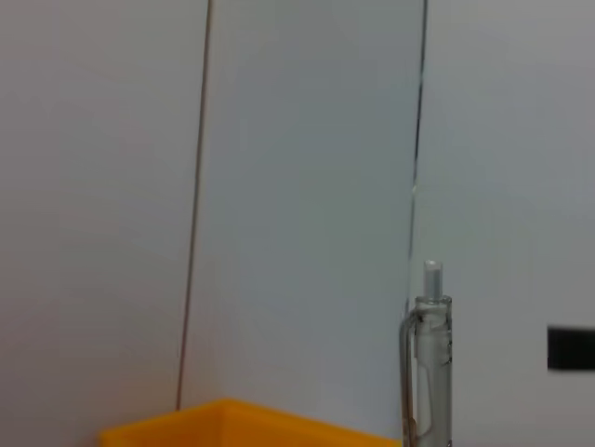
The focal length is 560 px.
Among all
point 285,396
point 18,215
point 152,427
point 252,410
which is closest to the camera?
point 18,215

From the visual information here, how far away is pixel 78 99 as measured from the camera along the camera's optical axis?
0.386 m

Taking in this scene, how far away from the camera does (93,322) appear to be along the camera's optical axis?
0.402 metres

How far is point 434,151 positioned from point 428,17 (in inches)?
7.31

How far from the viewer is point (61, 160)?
0.378 meters

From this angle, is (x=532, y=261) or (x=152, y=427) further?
(x=532, y=261)

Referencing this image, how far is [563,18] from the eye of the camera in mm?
705

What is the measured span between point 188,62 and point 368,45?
11.72 inches

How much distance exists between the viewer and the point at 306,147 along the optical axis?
59.7 cm

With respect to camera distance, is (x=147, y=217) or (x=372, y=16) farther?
(x=372, y=16)

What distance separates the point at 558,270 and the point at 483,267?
0.086 meters

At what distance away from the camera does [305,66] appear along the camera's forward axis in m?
0.589

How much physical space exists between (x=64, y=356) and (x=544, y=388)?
565 millimetres

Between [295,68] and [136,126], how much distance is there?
21.2 centimetres

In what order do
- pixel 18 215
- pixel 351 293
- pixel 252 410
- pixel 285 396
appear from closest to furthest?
pixel 18 215 < pixel 252 410 < pixel 285 396 < pixel 351 293

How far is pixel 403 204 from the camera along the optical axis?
77.7cm

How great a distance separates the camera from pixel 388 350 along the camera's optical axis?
0.758 metres

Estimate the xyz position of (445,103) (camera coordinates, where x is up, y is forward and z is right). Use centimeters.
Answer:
(16.5, 77.0, 20.9)

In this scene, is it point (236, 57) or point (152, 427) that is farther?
point (236, 57)

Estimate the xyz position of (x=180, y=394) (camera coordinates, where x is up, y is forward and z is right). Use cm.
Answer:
(-14.0, 47.2, -9.2)

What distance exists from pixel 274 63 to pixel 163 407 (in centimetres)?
32.9

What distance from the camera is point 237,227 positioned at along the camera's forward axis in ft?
1.698

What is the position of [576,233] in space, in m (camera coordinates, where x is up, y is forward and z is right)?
(-0.009, 0.686, 0.342)
